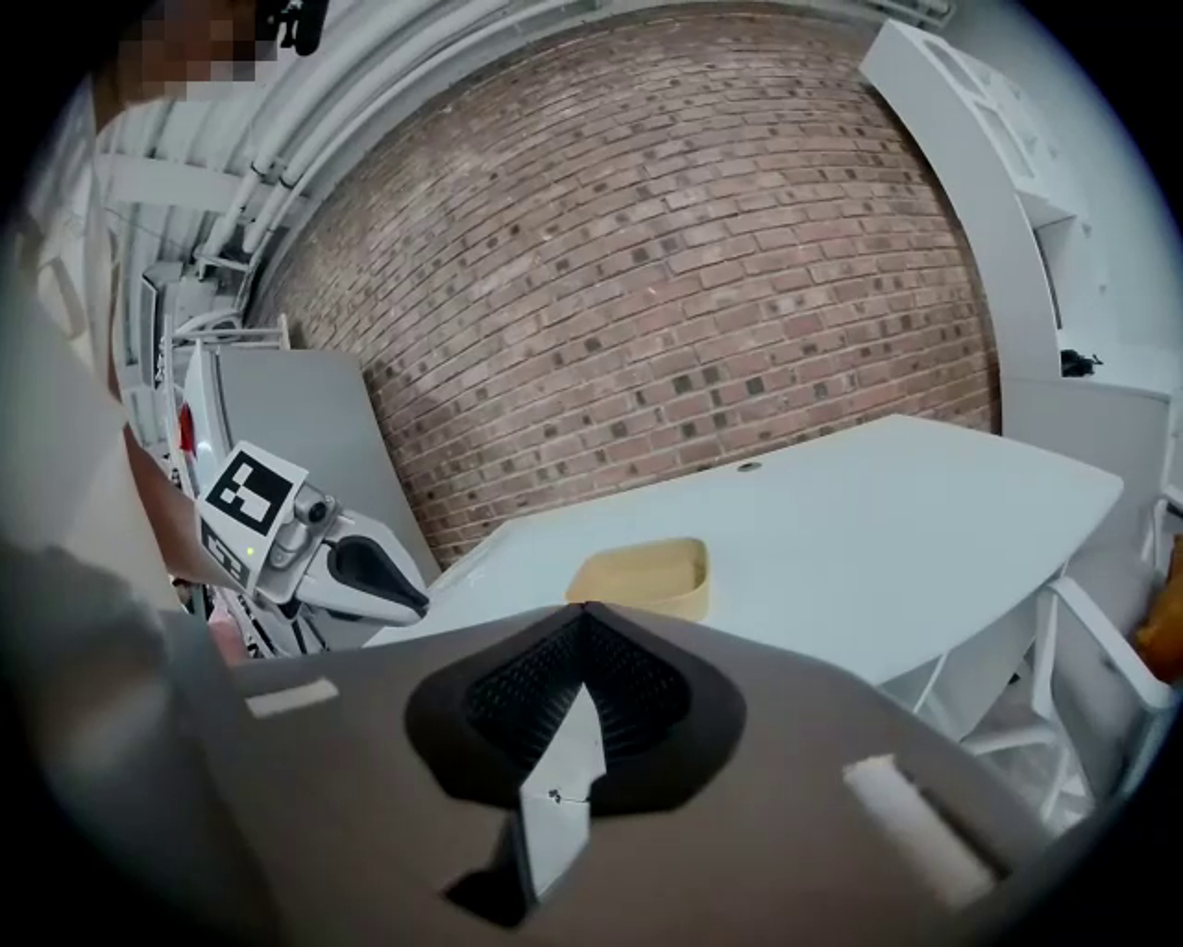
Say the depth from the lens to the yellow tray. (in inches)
~13.7 inches.
